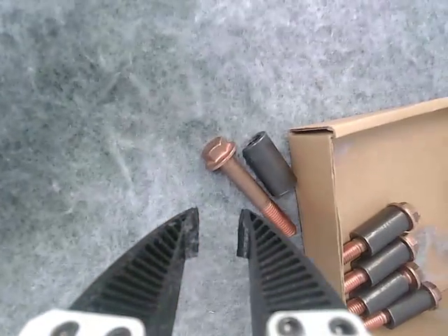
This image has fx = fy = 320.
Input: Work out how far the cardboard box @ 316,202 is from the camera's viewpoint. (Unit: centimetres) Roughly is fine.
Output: ~18 centimetres
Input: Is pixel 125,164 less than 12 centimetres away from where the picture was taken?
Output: no
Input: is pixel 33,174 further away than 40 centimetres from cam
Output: no
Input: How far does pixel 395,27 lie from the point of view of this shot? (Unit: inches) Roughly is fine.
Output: ~9 inches
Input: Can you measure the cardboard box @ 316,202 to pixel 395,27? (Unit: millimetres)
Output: ~154 millimetres
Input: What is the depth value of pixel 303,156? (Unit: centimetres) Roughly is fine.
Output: ~19 centimetres
